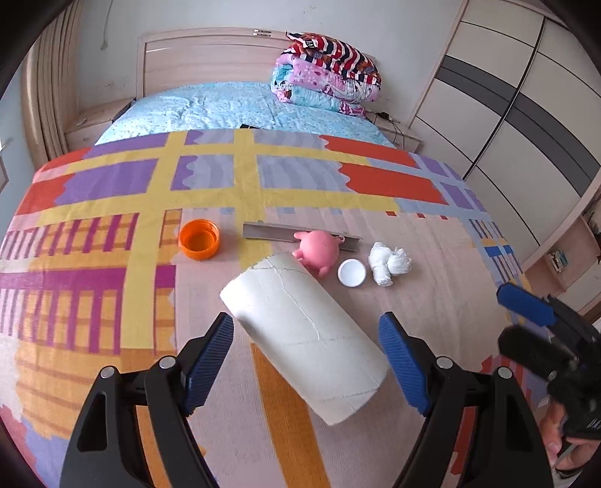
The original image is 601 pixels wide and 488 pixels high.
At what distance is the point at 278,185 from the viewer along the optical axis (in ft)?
0.719

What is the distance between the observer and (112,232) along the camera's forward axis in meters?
0.141

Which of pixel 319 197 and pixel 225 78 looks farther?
pixel 225 78

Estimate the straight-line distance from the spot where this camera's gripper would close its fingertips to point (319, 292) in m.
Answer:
0.016

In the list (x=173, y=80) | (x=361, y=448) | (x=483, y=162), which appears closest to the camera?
(x=361, y=448)

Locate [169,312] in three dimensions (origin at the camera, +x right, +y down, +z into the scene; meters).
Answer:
(-0.088, 0.036, 0.126)

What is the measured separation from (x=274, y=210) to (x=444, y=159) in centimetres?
204.4

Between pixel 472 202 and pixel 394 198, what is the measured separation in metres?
0.231

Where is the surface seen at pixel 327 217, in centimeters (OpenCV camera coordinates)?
(1.9, -3.7, 21.1)

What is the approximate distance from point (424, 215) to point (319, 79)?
1263mm

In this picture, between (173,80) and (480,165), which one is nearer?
(173,80)

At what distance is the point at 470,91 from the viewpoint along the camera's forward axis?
114.8cm

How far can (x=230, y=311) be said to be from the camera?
12.7 centimetres

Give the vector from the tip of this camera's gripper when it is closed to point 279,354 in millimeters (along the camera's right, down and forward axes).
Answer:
(-14, 16, -19)

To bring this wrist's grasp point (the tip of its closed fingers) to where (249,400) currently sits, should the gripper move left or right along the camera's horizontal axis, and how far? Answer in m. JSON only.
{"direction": "left", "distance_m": 0.033}

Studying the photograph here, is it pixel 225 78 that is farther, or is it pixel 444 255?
pixel 225 78

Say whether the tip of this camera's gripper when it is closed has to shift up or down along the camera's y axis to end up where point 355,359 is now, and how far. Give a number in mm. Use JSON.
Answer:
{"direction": "down", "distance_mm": 19}

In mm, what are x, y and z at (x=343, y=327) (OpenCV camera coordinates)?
(20, 39, 122)

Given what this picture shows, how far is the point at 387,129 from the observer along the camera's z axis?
151.6 centimetres

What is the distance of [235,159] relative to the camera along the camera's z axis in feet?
0.750

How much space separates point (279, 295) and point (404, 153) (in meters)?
0.376

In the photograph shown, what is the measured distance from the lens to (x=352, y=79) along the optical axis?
1.107 meters

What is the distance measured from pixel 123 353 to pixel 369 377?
0.483 ft

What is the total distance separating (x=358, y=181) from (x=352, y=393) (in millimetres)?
229

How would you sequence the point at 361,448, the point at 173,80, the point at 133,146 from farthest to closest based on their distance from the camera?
the point at 173,80, the point at 133,146, the point at 361,448

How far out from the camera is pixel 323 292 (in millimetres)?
136

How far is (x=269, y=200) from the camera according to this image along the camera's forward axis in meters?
0.204
